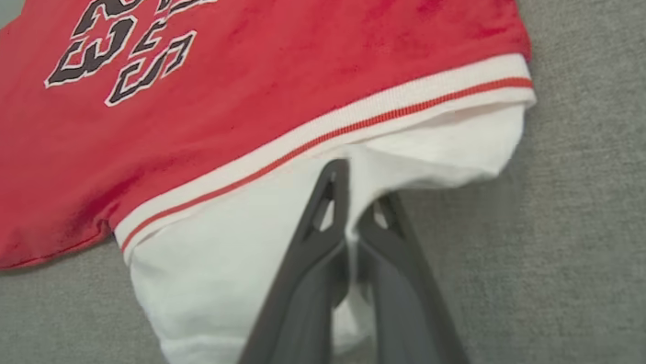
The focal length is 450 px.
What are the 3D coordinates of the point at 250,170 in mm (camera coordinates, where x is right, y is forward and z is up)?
(-26, 163, 4)

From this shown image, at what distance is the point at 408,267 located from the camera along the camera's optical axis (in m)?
0.072

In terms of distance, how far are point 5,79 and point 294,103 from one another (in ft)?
0.989

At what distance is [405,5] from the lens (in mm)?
157

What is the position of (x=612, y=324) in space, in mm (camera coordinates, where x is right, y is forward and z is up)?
(68, 107, -33)

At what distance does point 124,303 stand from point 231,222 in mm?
82

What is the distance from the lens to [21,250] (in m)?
0.233

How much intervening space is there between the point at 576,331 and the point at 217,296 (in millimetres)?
99

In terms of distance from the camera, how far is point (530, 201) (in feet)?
0.403

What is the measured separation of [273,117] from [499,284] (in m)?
0.095

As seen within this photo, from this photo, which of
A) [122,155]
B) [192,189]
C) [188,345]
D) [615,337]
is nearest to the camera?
[615,337]

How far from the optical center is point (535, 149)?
0.412 feet

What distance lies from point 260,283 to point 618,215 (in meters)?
0.098

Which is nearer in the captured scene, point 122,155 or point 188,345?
point 188,345

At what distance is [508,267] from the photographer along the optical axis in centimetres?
12.2

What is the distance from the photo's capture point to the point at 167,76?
8.47 inches

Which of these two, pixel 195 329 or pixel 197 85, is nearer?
pixel 195 329

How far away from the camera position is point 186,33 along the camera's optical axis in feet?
0.722

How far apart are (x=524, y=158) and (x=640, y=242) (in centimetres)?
3.4

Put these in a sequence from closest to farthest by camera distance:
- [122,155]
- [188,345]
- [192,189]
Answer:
1. [188,345]
2. [192,189]
3. [122,155]

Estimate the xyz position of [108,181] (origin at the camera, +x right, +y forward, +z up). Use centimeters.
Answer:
(-9.3, 19.9, 0.1)

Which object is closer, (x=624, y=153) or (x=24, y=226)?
(x=624, y=153)

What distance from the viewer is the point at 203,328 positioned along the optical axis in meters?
0.144
